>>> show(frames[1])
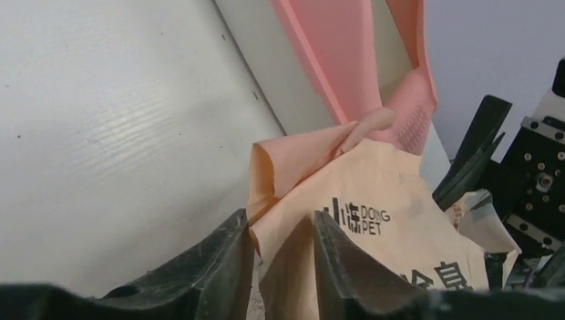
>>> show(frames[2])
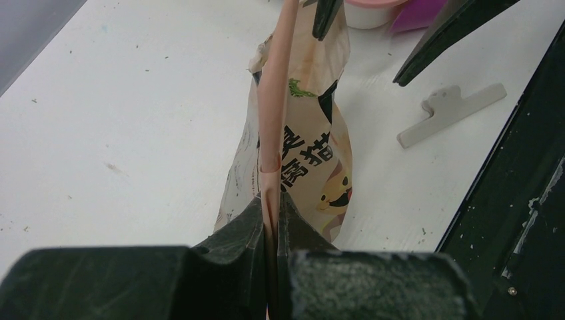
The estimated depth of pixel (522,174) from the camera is 344 mm.
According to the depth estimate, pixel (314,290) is 31 mm from the camera.
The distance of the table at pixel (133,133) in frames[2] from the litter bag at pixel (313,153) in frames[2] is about 339 mm.
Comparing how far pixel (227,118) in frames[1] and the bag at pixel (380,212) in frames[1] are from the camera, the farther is pixel (227,118) in frames[1].
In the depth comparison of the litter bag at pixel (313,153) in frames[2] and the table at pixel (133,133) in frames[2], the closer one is the litter bag.
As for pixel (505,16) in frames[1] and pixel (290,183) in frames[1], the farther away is pixel (505,16) in frames[1].
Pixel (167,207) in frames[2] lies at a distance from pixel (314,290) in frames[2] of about 405 mm.
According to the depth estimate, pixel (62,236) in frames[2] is 407 mm from the camera.
